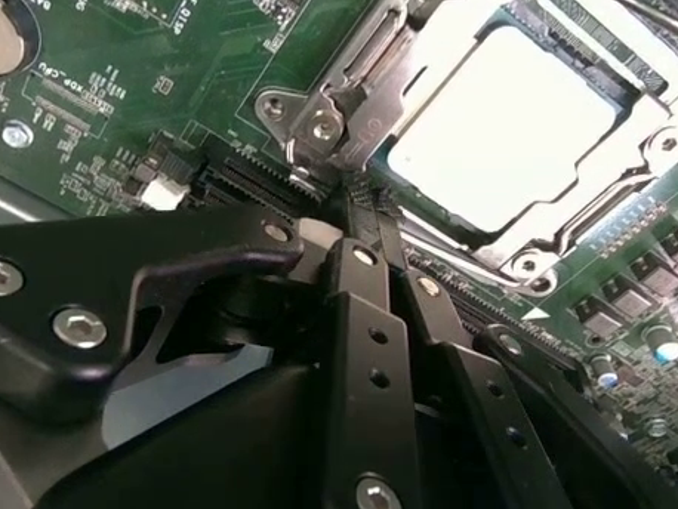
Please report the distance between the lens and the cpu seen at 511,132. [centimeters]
14.0 centimeters or so.
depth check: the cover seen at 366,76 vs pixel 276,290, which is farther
The cover seen at 366,76 is the more distant one.
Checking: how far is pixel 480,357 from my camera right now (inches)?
Close to 4.0 inches.
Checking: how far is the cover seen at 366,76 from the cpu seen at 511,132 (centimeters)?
Approximately 3.7 centimeters.
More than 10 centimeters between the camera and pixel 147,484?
No
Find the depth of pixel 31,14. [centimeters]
Estimated at 13.4 centimeters.
